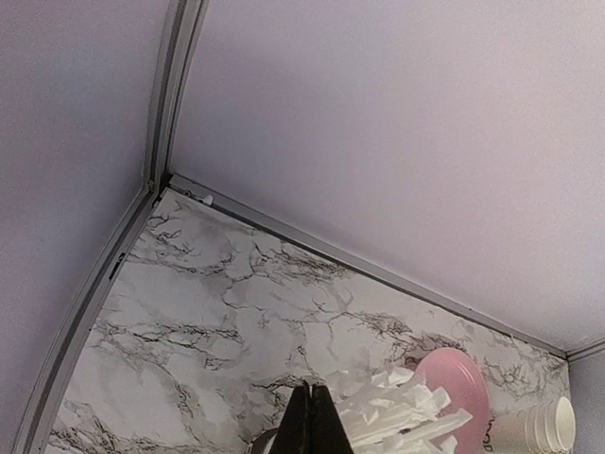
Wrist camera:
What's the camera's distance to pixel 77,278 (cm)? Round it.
Approximately 32 cm
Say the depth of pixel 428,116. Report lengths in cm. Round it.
Approximately 32 cm
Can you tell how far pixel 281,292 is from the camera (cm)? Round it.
Approximately 43 cm
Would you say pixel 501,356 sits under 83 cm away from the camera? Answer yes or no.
Yes
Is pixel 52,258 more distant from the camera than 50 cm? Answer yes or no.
No
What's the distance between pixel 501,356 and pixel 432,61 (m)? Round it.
Approximately 0.60 m
